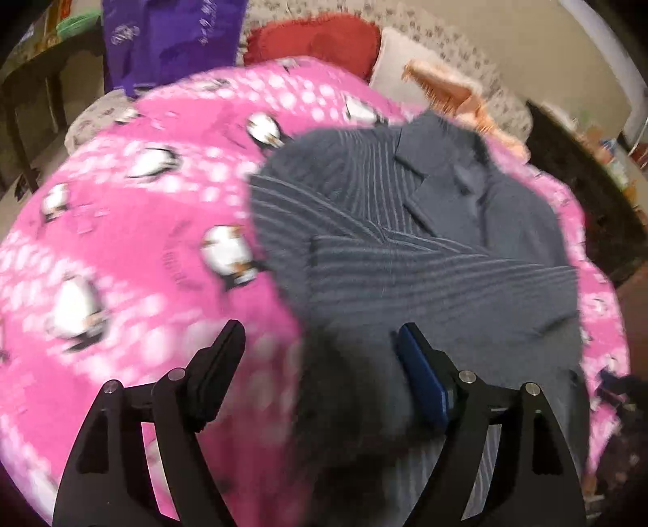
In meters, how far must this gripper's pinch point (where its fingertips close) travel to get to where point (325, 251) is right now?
0.043

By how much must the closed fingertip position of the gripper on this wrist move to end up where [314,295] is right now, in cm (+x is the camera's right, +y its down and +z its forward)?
(-0.3, -1.8, 0.5)

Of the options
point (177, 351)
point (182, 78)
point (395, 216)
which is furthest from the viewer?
point (182, 78)

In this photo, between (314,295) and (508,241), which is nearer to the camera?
(314,295)

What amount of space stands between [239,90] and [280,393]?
28.8 centimetres

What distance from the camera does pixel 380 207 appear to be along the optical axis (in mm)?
177

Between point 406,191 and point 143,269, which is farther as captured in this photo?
point 406,191

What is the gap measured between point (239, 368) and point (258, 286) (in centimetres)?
5.1

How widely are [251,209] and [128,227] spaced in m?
0.093

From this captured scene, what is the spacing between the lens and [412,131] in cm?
21.7

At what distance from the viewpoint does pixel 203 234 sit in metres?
0.153

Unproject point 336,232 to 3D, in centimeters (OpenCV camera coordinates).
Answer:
(0.9, -1.9, 14.7)

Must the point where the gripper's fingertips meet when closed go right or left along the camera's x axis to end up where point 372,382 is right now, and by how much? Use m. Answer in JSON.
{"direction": "right", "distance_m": 0.024}

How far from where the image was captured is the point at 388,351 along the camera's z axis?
114 millimetres

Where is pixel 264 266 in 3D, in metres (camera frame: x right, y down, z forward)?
(-0.036, 0.001, 0.157)

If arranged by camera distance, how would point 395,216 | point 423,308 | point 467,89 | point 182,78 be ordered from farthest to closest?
point 467,89 → point 182,78 → point 395,216 → point 423,308

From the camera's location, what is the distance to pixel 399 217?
183 millimetres

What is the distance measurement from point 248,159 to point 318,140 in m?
0.066

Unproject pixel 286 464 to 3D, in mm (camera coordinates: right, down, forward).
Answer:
(-18, 105, 100)

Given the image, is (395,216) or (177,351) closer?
(177,351)

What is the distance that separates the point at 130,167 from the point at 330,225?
0.181m

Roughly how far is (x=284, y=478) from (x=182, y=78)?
59.5 cm

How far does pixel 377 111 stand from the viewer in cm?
24.3

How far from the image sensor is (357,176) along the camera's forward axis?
0.173 metres

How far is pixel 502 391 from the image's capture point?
0.204ft

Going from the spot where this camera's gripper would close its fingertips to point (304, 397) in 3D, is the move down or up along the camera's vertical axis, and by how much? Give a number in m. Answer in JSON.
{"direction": "down", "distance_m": 0.035}

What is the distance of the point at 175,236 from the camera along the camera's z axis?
0.145m
